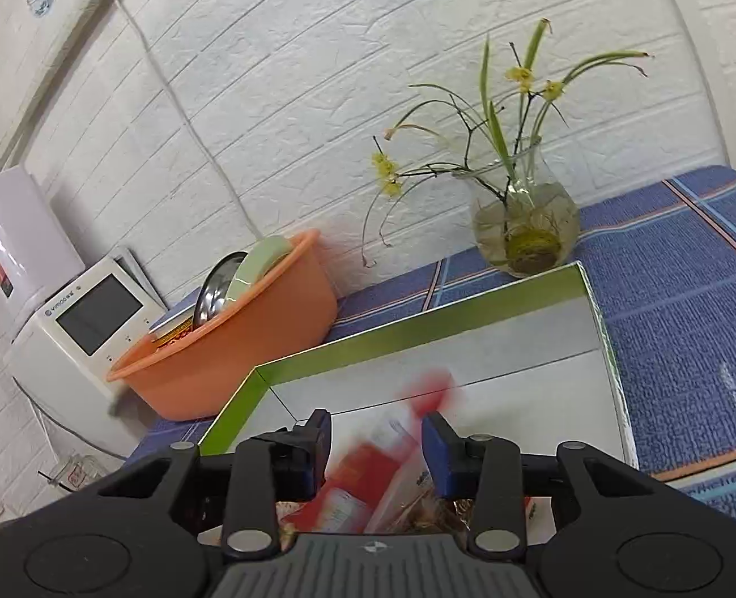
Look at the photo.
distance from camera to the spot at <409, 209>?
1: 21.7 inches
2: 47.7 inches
1
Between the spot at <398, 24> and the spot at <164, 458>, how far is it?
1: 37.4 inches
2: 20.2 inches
2
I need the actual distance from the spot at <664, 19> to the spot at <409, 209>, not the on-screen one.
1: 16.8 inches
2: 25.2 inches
1
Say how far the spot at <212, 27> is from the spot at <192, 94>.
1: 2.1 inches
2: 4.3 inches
2
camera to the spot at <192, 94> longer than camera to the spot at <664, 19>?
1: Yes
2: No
1
